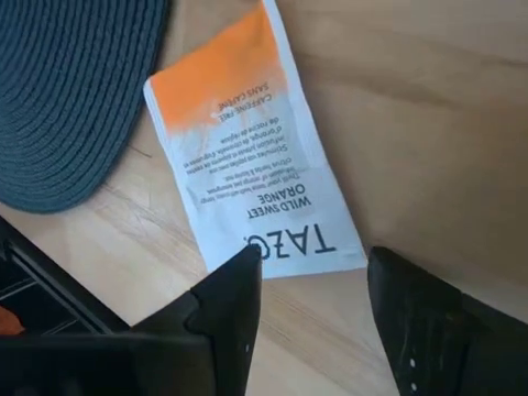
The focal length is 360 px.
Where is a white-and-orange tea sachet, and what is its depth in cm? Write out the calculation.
Pixel: (249, 165)
Opposite edges: (207, 43), (290, 276)
Apparent size = √((290 − 207)² + (276 − 43)²) = 247 px
Real size ≈ 7.2 cm
Distance from the camera = focal length × real size ÷ apparent size = 360 × 7.2 ÷ 247 = 10.5 cm
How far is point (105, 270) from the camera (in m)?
0.168
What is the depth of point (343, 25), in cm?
7.9
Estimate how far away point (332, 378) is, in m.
0.111
